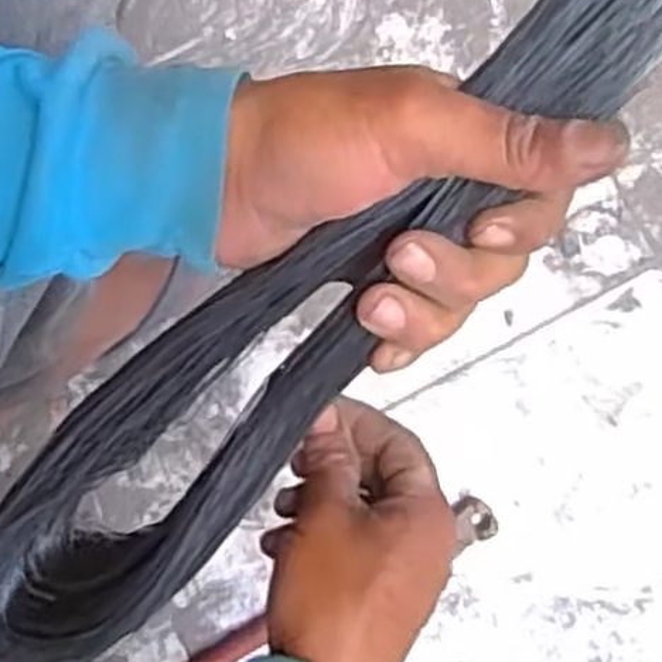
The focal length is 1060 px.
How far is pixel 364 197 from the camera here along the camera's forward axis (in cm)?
30.8

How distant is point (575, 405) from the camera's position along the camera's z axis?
722 mm

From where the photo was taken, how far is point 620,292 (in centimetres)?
73.1

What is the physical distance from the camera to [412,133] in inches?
11.59

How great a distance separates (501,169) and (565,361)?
1.468ft

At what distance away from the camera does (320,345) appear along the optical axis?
34.0cm

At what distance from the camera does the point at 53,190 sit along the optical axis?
31.8 centimetres

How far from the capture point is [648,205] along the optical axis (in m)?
0.737

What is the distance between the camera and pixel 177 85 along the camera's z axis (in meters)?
0.313

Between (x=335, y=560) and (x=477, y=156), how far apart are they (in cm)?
18.0

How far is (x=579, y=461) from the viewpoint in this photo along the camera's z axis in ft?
2.358

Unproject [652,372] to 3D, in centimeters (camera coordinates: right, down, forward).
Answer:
(21.3, 2.4, 72.8)

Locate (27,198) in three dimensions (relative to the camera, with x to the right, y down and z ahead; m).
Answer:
(-0.093, -0.041, 0.318)

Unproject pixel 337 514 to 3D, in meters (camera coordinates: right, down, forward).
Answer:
(0.002, 0.068, 0.425)
